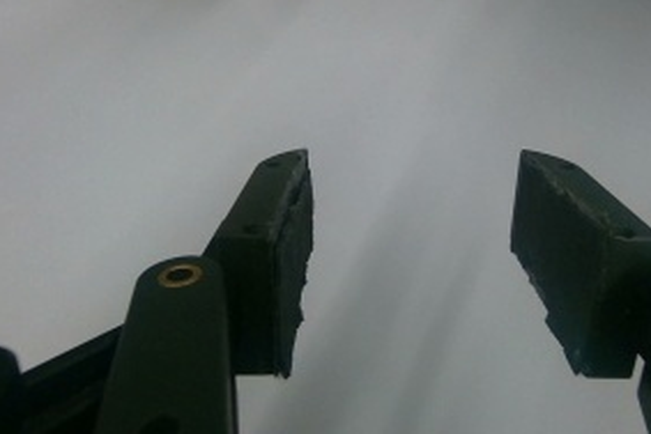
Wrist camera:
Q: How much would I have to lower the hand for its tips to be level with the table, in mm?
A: 82 mm
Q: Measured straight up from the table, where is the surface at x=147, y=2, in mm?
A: 0 mm
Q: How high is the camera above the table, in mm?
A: 183 mm
